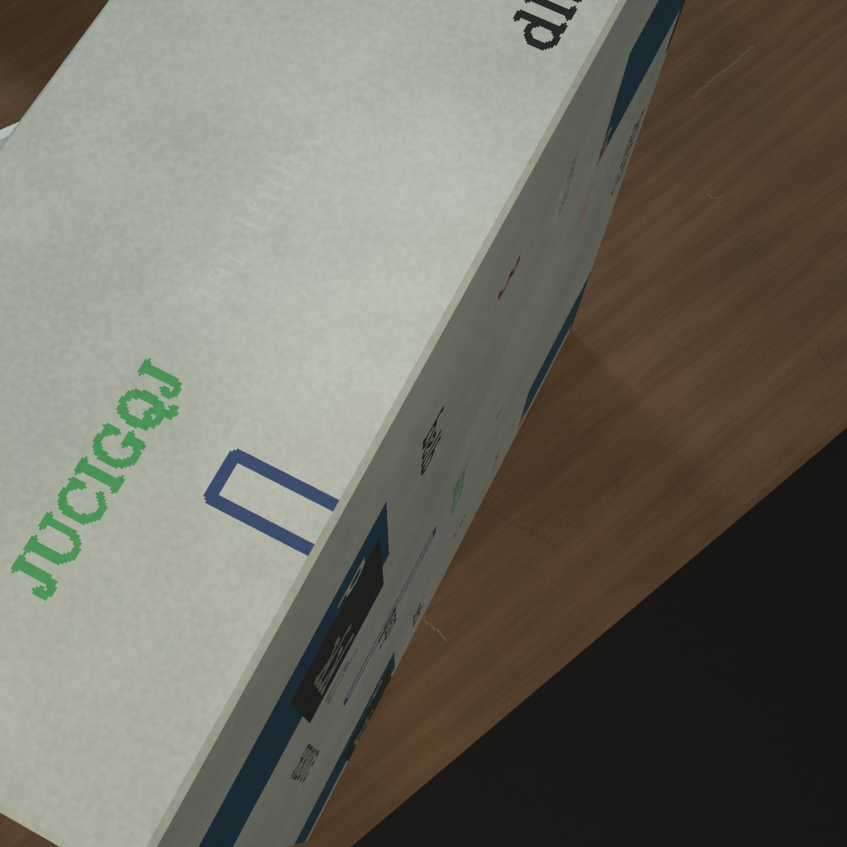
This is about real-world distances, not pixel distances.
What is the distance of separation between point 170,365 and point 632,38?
0.282ft

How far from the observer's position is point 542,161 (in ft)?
0.452

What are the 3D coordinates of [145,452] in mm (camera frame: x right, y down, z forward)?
(-30, 3, 121)

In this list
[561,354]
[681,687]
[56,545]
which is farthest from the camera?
[681,687]

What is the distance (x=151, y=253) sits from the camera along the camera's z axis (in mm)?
128

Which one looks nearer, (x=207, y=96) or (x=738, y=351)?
(x=207, y=96)

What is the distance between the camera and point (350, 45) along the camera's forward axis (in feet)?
0.452

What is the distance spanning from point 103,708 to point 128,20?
0.082 meters

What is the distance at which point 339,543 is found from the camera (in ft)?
0.417

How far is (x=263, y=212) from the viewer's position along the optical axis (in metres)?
0.130

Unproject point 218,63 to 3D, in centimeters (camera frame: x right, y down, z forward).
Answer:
(-2.5, -4.3, 13.7)

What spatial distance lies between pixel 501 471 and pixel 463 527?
0.034m

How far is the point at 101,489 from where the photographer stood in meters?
0.119

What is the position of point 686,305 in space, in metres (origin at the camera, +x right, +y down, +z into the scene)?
(0.083, -0.037, 0.359)

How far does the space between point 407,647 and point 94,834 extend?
21.8 cm

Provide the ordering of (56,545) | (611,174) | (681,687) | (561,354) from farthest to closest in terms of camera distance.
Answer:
(681,687) → (561,354) → (611,174) → (56,545)

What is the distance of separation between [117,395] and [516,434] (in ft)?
0.749

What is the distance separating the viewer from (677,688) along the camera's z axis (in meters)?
1.200

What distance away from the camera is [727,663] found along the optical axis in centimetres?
120.9

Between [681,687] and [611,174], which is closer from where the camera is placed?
[611,174]

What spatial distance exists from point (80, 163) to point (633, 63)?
0.304ft

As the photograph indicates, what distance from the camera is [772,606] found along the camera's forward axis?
122.9cm

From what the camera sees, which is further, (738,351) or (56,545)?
(738,351)
